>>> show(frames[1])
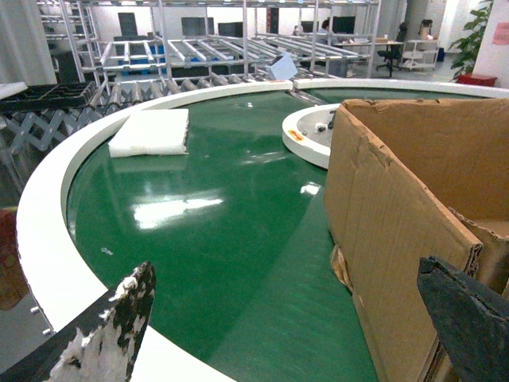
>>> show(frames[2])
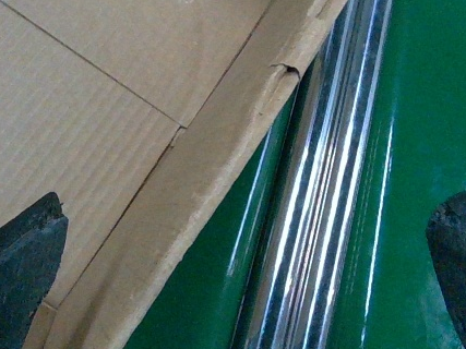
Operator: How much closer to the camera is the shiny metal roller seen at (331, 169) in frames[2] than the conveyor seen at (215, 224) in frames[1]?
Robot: 6.4 in
